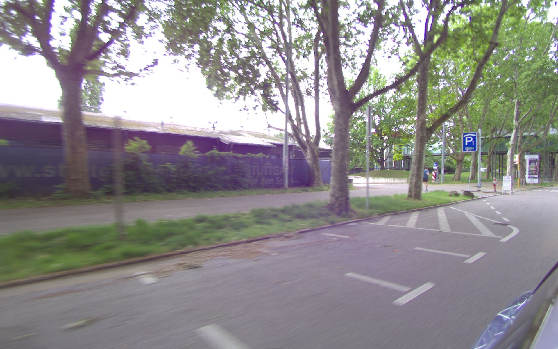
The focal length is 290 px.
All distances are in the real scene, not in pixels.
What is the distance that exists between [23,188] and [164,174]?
5.41 m

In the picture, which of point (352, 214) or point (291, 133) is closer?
point (352, 214)

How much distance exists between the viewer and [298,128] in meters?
22.0

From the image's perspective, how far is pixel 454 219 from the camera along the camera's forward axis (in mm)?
9928

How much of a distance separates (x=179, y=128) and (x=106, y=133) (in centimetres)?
521

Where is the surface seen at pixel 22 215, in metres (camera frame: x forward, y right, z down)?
(8.22, -7.21, 1.21)

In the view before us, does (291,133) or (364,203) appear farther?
(291,133)

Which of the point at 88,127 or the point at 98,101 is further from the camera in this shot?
the point at 98,101

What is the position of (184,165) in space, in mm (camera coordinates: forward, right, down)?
(15422, -4830, -282)

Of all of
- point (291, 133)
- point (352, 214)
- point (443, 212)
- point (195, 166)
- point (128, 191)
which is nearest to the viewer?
point (352, 214)

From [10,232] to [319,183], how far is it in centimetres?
1652

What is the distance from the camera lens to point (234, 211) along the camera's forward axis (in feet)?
32.8

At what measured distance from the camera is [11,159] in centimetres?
1101

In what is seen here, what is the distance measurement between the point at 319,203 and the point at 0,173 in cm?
1215

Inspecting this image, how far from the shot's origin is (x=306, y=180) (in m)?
21.5

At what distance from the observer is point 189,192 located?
13.8 meters

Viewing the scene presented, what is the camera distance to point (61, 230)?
21.2 feet

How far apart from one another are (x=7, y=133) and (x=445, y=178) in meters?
44.8

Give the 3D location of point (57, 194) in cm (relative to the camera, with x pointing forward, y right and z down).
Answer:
(1070, -808, 83)

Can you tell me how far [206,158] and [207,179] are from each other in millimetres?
1218

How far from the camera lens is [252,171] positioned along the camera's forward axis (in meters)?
18.3

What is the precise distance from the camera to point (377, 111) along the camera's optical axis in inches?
1432

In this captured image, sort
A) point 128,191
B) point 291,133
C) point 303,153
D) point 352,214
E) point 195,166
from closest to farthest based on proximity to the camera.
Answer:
point 352,214 < point 128,191 < point 195,166 < point 303,153 < point 291,133
